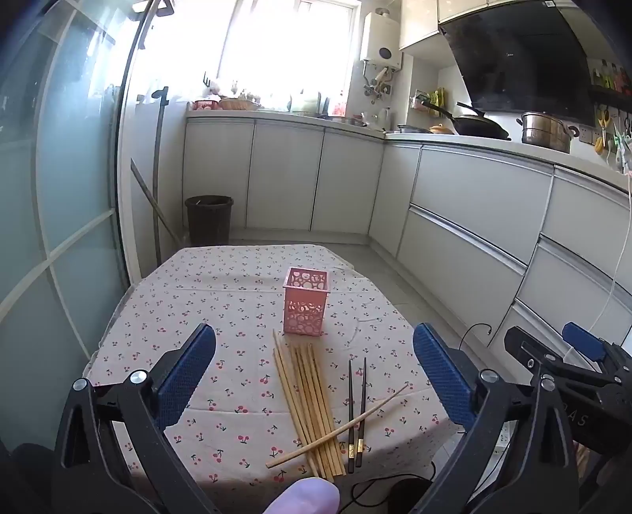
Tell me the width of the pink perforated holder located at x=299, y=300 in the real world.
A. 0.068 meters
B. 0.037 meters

A. 0.068 meters

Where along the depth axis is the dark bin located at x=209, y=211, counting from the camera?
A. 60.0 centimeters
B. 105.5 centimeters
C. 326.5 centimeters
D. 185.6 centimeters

B. 105.5 centimeters

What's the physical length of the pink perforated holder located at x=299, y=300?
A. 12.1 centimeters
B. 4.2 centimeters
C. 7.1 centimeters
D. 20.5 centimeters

A. 12.1 centimeters

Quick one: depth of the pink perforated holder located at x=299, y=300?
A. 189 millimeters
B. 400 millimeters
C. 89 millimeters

B. 400 millimeters

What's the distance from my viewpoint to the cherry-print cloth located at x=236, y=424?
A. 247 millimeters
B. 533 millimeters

A. 247 millimeters

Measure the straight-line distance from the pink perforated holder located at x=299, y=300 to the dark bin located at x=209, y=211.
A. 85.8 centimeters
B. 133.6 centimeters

A. 85.8 centimeters

